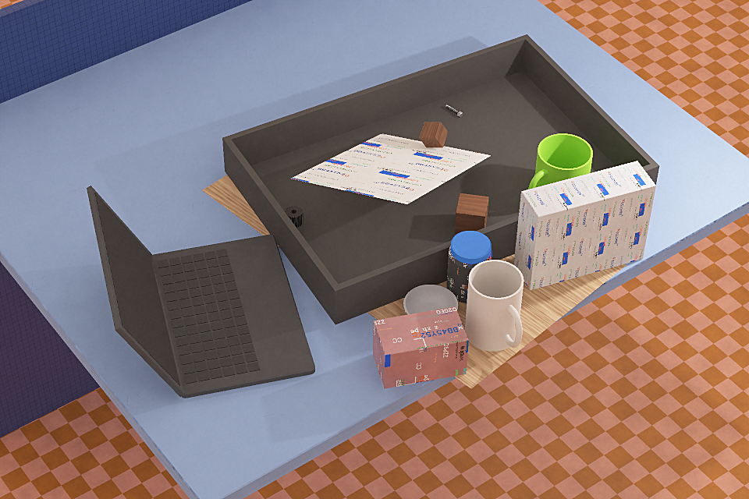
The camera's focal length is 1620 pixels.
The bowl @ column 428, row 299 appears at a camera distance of 2.52 m.
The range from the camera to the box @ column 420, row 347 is 2.36 m.
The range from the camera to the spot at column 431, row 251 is 2.50 m.
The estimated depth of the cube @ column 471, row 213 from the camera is 2.60 m.
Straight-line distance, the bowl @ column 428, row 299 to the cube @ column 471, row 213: 0.17 m.
